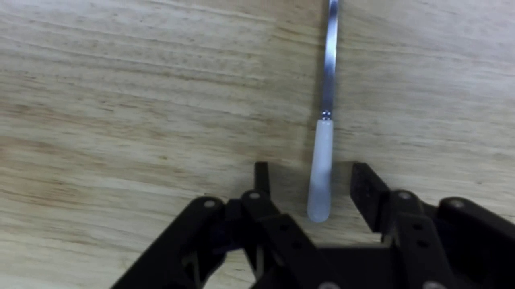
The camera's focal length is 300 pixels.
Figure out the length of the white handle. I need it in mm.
59
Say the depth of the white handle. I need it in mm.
166
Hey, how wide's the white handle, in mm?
11
